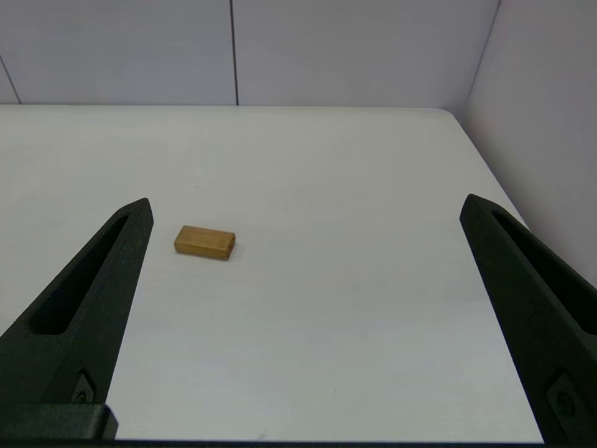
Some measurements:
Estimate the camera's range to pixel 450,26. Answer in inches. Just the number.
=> 24.2
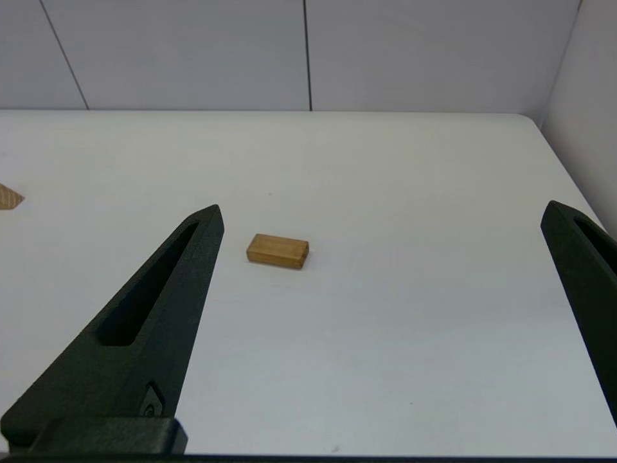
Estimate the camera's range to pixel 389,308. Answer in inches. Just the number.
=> 14.3
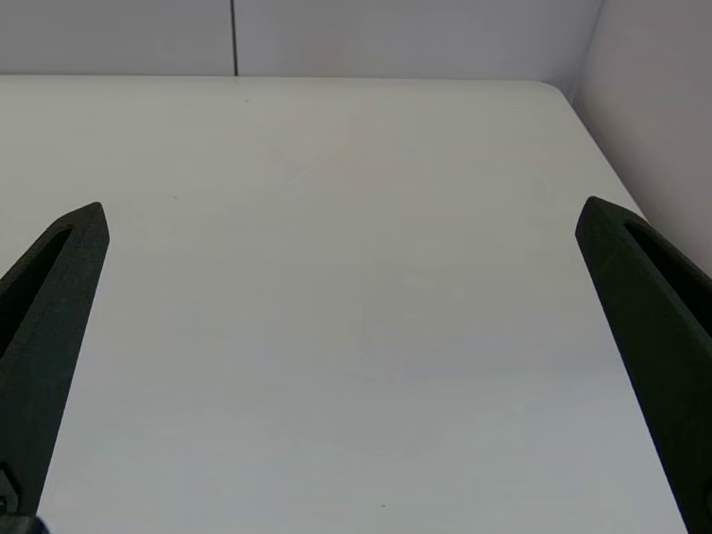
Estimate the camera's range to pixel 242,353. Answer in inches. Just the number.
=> 14.7
